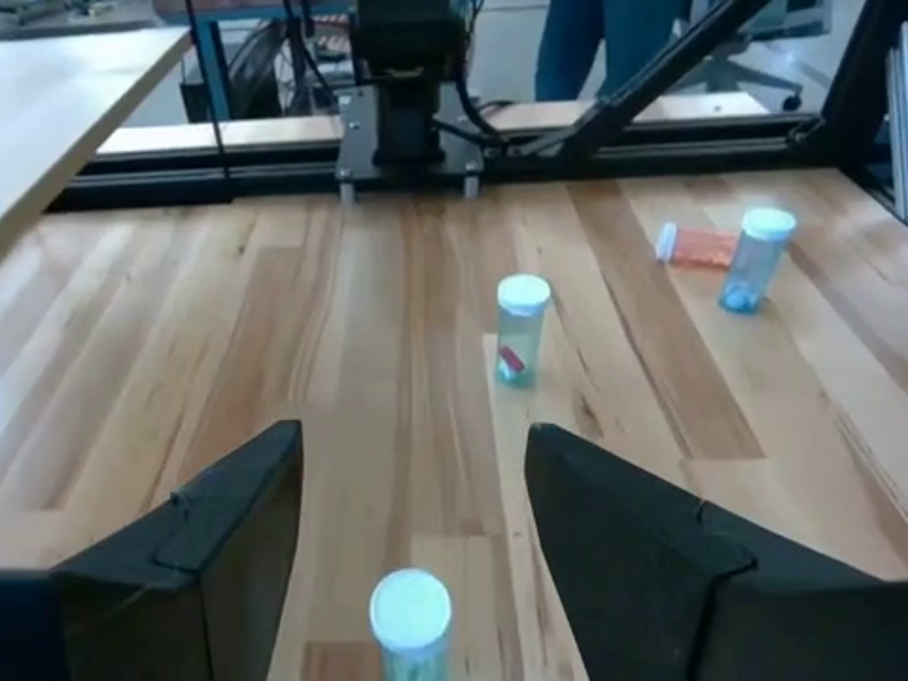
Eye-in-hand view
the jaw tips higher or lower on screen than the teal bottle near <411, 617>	Higher.
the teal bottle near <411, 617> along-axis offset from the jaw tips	0.056 m.
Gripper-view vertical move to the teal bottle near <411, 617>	Down.
